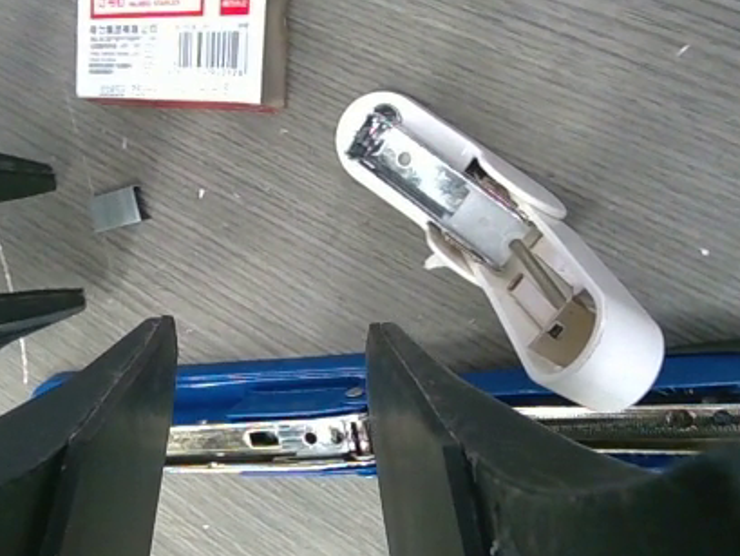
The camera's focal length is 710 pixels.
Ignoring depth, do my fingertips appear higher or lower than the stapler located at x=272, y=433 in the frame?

higher

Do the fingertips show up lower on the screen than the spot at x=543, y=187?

yes

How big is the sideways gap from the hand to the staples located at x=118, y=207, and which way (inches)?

left 2.2

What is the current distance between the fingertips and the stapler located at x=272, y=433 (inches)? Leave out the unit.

2.9

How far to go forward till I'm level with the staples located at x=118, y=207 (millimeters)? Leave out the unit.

93

